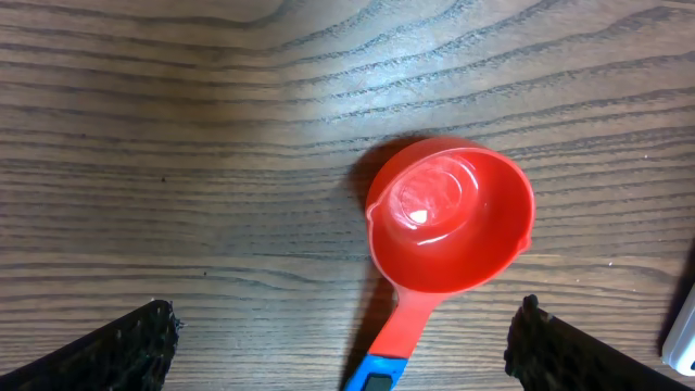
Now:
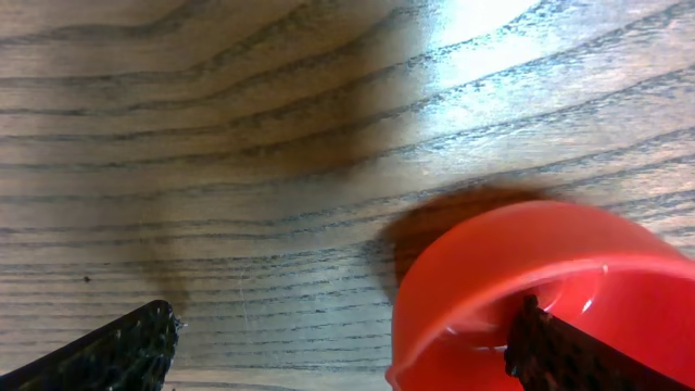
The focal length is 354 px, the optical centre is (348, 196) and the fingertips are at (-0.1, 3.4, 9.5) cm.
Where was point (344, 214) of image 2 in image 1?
[342, 145]
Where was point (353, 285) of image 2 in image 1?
[341, 194]
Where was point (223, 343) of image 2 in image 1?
[248, 235]
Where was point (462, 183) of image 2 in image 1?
[408, 132]
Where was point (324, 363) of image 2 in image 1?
[315, 252]
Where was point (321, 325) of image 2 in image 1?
[317, 222]
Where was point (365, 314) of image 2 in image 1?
[346, 215]
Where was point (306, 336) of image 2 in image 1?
[306, 230]
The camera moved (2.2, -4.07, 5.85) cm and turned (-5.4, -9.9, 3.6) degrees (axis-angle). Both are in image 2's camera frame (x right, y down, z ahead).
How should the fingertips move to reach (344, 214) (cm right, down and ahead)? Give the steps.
In image 1: (342, 145)
Lens distortion: small
Corrected for the turn = (342, 145) rotated by (5.4, 9.9, -3.6) degrees = (400, 108)
Shift in y = 108 - 214 = -106 px
Pixels from centre = 108 - 196 = -88 px
Depth = (focal length * move down - pixels from centre * move ahead) / shift = (354 * (-4.07) - (-88) * 5.85) / (-106) = (-1440.78 - (-514.8)) / (-106) = -925.98 / (-106) = 8.7 cm
Right of the camera = (x - centre x) * depth / focal length = (344 - 348) * 8.7 / 354 = -0.1 cm
Down from the camera = (y - centre y) * depth / focal length = (214 - 196) * 8.7 / 354 = 0.4 cm
Offset = (right, down, depth) - fingertips = (-0.1, 0.4, 8.7) - (-0.1, 3.4, 9.5) = (0.0, -3.0, -0.8) cm
If I closed now, would that point be between the fingertips? no
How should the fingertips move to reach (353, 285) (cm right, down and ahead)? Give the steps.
In image 1: (341, 194)
Lens distortion: small
Corrected for the turn = (341, 194) rotated by (5.4, 9.9, -3.6) degrees = (402, 159)
Shift in y = 159 - 285 = -126 px
Pixels from centre = 159 - 196 = -37 px
Depth = (focal length * move down - pixels from centre * move ahead) / shift = (354 * (-4.07) - (-37) * 5.85) / (-126) = (-1440.78 - (-216.45)) / (-126) = -1224.33 / (-126) = 9.7 cm
Right of the camera = (x - centre x) * depth / focal length = (353 - 348) * 9.7 / 354 = 0.1 cm
Down from the camera = (y - centre y) * depth / focal length = (285 - 196) * 9.7 / 354 = 2.4 cm
Offset = (right, down, depth) - fingertips = (0.1, 2.4, 9.7) - (-0.1, 3.4, 9.5) = (0.2, -1.0, 0.2) cm
If I closed now, would that point be between the fingertips? maybe
